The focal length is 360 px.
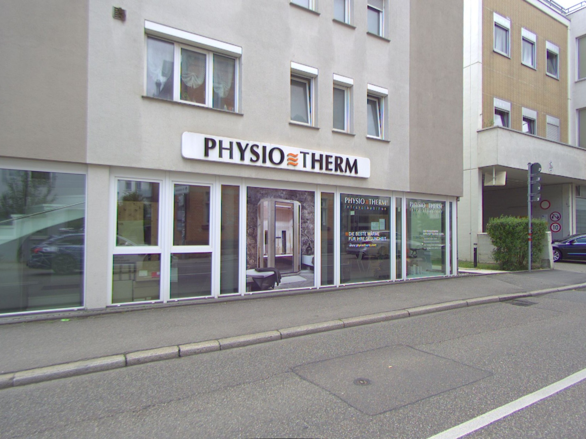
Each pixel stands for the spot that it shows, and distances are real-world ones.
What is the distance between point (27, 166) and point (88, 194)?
1.00 metres

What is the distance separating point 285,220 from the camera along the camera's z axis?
8.67 m

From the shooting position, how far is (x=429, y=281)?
977cm

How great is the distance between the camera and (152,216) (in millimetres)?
7471

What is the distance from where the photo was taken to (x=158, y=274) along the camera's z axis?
7.07 meters

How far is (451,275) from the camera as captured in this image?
10.8m

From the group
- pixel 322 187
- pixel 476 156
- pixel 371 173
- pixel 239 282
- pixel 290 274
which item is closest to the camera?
pixel 239 282

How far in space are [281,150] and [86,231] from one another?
430cm

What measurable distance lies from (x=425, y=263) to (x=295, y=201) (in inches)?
210

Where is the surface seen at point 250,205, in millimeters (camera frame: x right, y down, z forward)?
(-972, -317, 8181)

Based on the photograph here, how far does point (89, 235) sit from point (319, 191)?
5272 millimetres

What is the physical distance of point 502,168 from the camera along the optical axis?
52.4ft

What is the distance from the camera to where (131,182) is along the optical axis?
8.18m

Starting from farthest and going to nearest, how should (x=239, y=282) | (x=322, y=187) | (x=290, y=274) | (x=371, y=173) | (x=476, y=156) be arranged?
(x=476, y=156) → (x=371, y=173) → (x=322, y=187) → (x=290, y=274) → (x=239, y=282)

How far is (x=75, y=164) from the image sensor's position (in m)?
6.41

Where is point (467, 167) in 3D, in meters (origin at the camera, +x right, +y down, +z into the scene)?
(8.02, -2.31, 16.72)

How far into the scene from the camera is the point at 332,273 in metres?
9.36

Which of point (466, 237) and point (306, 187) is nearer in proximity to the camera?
point (306, 187)

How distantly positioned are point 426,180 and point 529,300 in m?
4.23

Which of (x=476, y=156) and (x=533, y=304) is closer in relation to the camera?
(x=533, y=304)

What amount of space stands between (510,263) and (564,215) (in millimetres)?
11083

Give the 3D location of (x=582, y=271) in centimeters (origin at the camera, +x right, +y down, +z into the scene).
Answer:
(975, 170, 1232)
